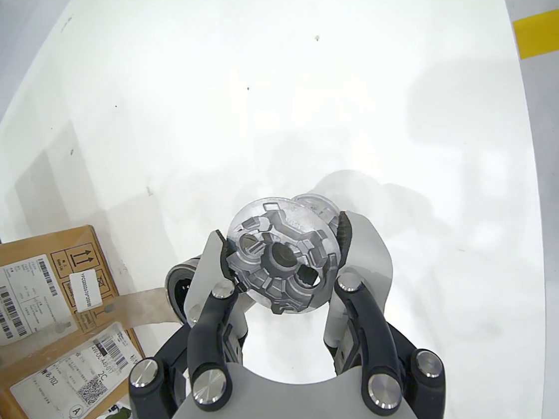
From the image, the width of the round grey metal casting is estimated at 2.0 inches.
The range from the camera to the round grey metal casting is 4.3 inches.
